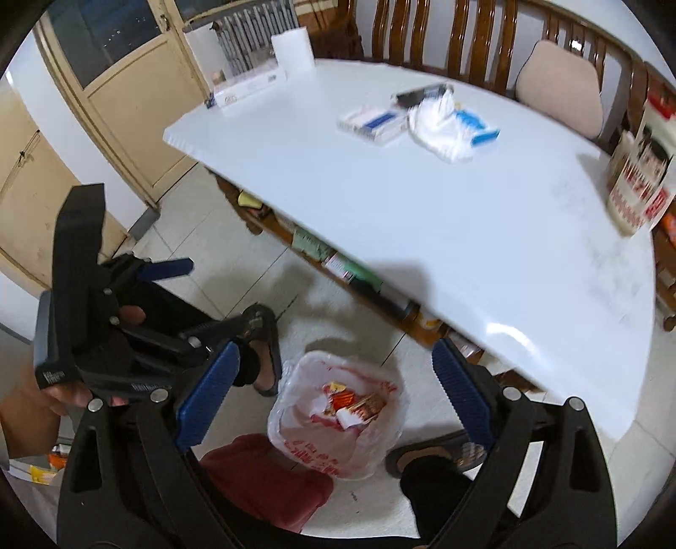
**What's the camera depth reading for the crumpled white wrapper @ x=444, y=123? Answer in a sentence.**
It's 28 centimetres away.

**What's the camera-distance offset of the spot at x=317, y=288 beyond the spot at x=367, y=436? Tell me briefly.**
33 centimetres farther.

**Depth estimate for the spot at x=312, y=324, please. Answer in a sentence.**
The spot at x=312, y=324 sits about 76 centimetres away.

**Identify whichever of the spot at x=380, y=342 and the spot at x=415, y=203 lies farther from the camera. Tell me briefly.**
The spot at x=380, y=342, by depth.

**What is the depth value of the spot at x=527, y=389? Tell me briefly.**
Around 29 centimetres.

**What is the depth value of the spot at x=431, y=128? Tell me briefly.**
29 centimetres or so.

